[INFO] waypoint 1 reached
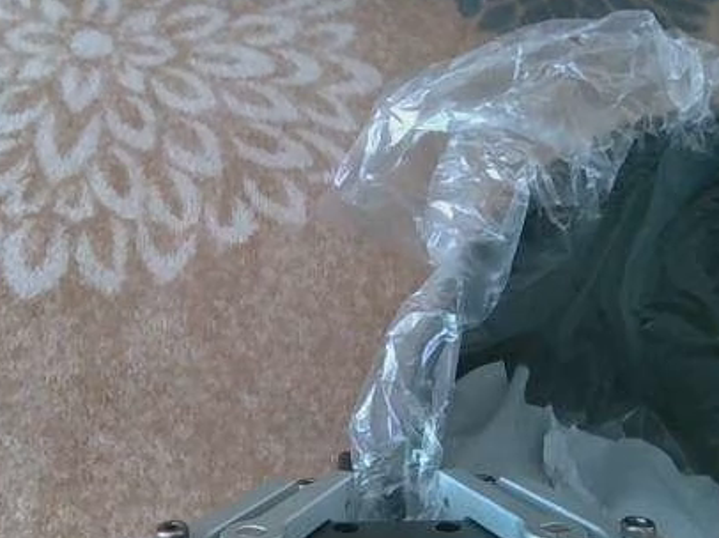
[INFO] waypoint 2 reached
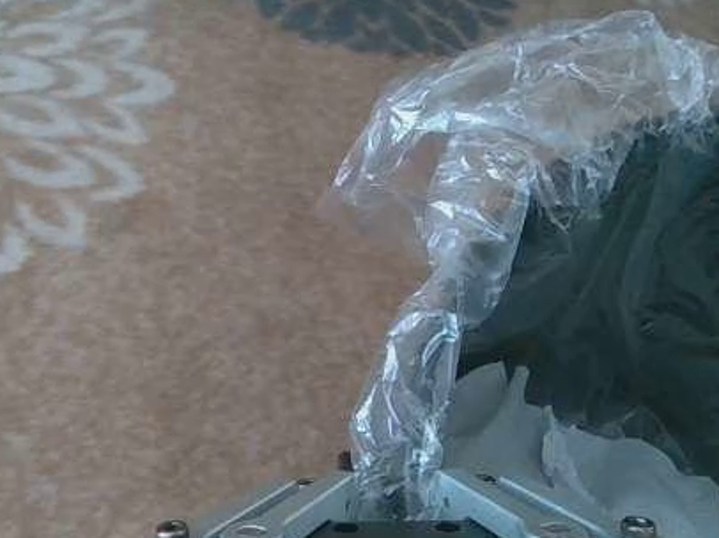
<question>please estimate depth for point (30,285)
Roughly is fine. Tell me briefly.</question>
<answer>Approximately 450 mm.</answer>
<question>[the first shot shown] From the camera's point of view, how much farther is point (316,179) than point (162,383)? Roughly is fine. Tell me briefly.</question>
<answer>Looks like 98 mm.</answer>
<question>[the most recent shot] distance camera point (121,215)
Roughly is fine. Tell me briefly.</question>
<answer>Its depth is about 493 mm.</answer>
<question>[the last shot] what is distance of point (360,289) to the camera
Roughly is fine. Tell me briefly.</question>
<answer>Maybe 513 mm.</answer>
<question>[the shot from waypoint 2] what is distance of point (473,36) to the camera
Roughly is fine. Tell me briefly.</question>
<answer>Around 688 mm.</answer>
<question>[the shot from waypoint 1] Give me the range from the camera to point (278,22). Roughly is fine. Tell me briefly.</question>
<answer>Estimated at 600 mm.</answer>
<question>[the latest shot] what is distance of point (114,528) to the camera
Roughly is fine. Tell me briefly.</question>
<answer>Looks like 392 mm.</answer>
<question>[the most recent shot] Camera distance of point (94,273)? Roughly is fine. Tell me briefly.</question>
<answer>Around 466 mm.</answer>
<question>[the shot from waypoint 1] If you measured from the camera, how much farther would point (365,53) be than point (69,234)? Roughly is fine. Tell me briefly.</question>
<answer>My estimate is 135 mm.</answer>
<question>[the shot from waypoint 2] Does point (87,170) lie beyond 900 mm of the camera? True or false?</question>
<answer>False</answer>
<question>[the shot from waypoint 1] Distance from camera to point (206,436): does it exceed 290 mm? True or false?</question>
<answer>True</answer>
